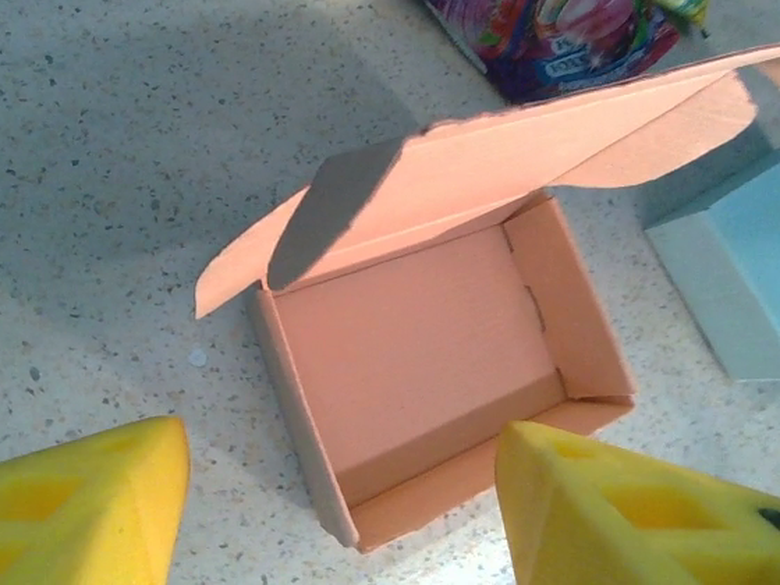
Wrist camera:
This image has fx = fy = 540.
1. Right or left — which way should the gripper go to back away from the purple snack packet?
Left.
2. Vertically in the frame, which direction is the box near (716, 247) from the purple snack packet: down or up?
Down.
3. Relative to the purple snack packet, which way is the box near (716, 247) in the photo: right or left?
Right.
